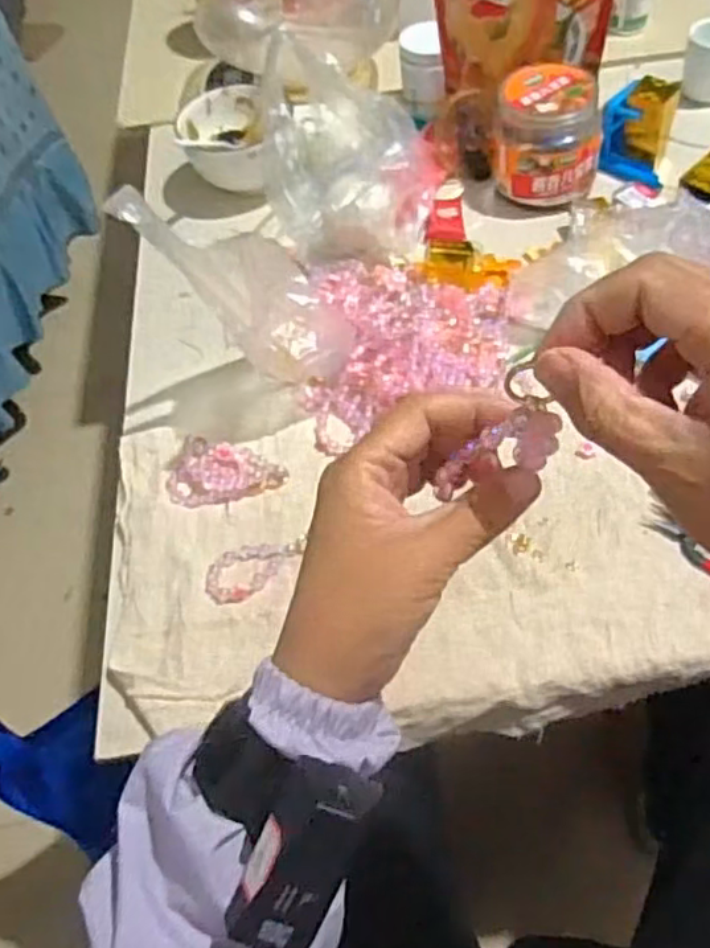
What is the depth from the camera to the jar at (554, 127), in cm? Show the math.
Edges: (547, 63), (547, 209)
Actual size across the view ~ 15.1 cm
Apparent size = 209 - 63 = 146 px
Focal length ~ 780 px
Distance from the camera = focal length * actual size / apparent size = 780 * 15.1 / 146 = 80.7 cm
